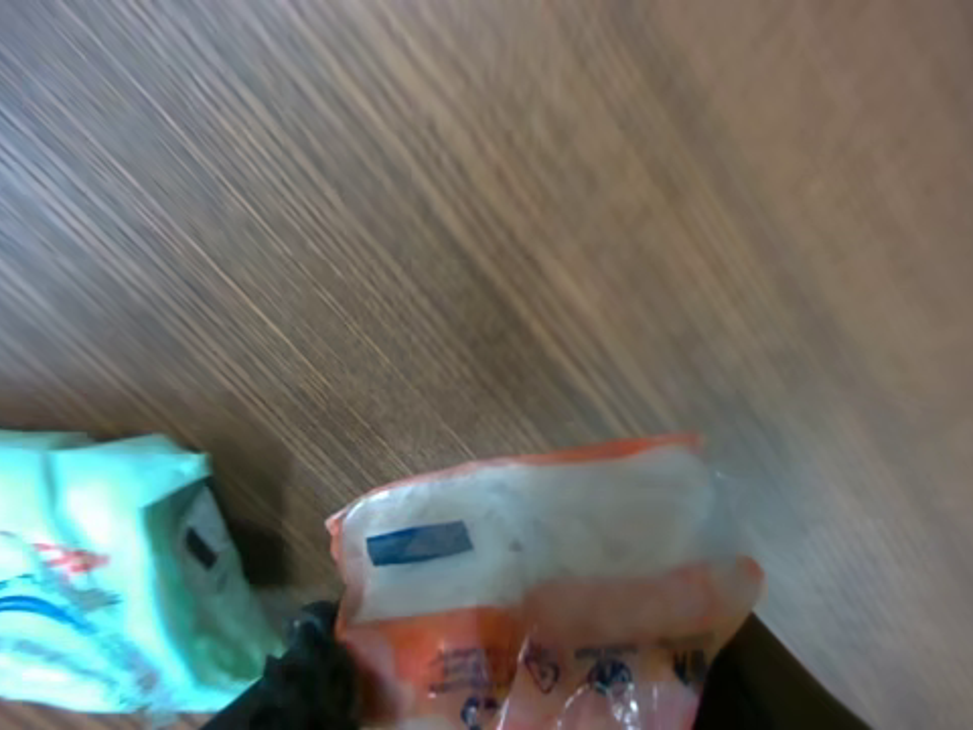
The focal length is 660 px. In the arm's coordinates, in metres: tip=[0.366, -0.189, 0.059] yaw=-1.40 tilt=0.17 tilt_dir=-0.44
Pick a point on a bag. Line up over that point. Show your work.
Bag: at (552, 574)
Where the gripper would land: (512, 408)
Gap right in the image ≈ 0.000 m
Gap up in the image ≈ 0.019 m, ignoring height (the point only appears below the landing spot because of the viewpoint)
Image right, in the arm's axes = (cos(yaw), sin(yaw)) = (cos(-1.40), sin(-1.40)) = (0.170, -0.985)
Image up, in the arm's axes = (-sin(yaw), cos(yaw)) = (0.985, 0.170)
Move = gap right · image right + gap up · image up = 0.000 · (0.170, -0.985) + 0.019 · (0.985, 0.170) = (0.019, 0.003) m
Target = tip + move = (0.366, -0.189) + (0.019, 0.003) = (0.385, -0.186) m
Distance to move = √(0.019² + 0.003²) = 0.019 m
Lined up to begin with (within 0.02 m)? 0.019 < 0.02, so yes
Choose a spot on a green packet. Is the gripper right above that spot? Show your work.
Green packet: at (76, 605)
Where the gripper would land: (512, 408)
Gap right in the image ≈ -0.092 m
Gap up in the image ≈ -0.028 m
Image right, in the arm's axes = (cos(yaw), sin(yaw)) = (cos(-1.40), sin(-1.40)) = (0.170, -0.985)
Image up, in the arm's axes = (-sin(yaw), cos(yaw)) = (0.985, 0.170)
Move = gap right · image right + gap up · image up = -0.092 · (0.170, -0.985) + (-0.028) · (0.985, 0.170) = (-0.043, 0.086) m
Target = tip + move = (0.366, -0.189) + (-0.043, 0.086) = (0.323, -0.103) m
Distance to move = √((-0.043)² + 0.086²) = 0.096 m
Lined up (within 0.02 m)? 0.096 ≥ 0.02, so no
